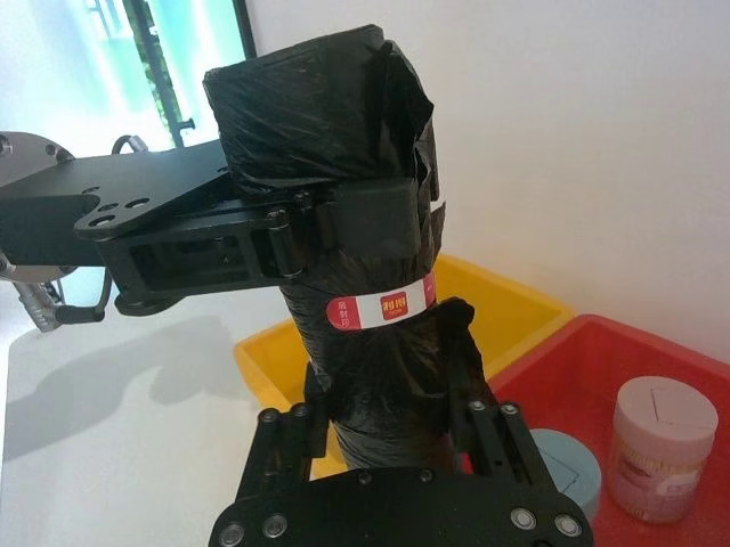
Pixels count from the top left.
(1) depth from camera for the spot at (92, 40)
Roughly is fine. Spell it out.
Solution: Fifty-nine inches.
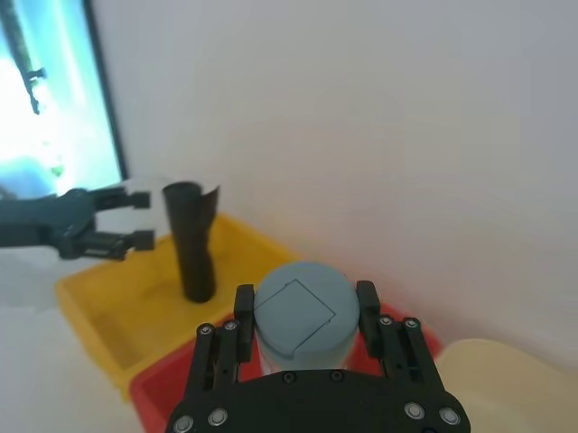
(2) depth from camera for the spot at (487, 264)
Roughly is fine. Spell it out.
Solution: Fourteen inches.
